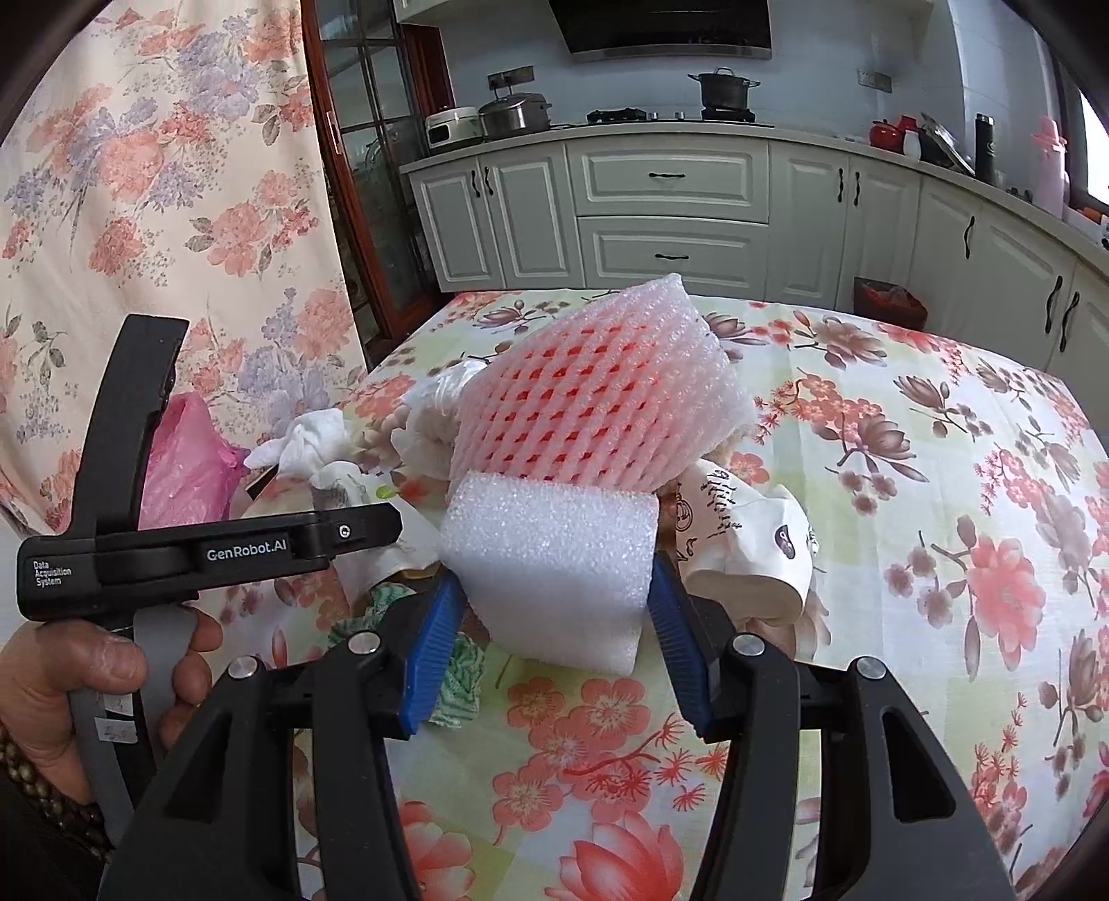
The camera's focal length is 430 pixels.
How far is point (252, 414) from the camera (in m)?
0.520
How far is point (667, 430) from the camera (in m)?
0.111
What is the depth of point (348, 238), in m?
1.582
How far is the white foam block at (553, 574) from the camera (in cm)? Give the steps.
True size ~ 5.0 cm
Edges: (442, 561), (648, 586)
Apparent size = sqrt((648 - 442)**2 + (586 - 561)**2) = 208 px
Distance from the camera = focal length * true size / apparent size = 430 * 5.0 / 208 = 10.3 cm
